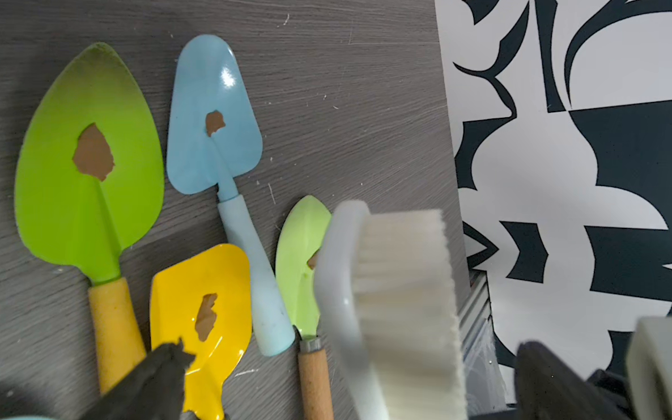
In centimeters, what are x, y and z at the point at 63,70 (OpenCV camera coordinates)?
(-13.5, -6.5, 18.3)

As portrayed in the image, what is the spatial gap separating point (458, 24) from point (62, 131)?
1.881ft

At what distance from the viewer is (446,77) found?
617 mm

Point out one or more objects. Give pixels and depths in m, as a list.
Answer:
- light blue trowel [212,88]: 0.233 m
- soil [92,153]: 0.191 m
- green trowel [64,213]: 0.184 m
- yellow trowel [226,278]: 0.249 m

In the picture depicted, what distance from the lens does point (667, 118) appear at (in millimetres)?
473

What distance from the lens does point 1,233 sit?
173 millimetres

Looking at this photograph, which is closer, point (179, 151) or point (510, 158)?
point (179, 151)

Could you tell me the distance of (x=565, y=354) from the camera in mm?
655

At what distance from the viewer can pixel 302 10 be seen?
31.3cm

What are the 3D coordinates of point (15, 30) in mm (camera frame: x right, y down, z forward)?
(-147, -77, 167)

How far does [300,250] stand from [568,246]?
47.8 centimetres

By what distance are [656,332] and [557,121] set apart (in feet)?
1.715

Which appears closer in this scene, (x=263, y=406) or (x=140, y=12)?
(x=140, y=12)

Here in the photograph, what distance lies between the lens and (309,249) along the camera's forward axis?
1.078 ft

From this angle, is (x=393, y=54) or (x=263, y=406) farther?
(x=393, y=54)

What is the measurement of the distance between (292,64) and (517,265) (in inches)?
20.65

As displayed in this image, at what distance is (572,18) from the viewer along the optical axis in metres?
0.492

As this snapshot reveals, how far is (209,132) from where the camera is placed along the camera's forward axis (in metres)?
0.240
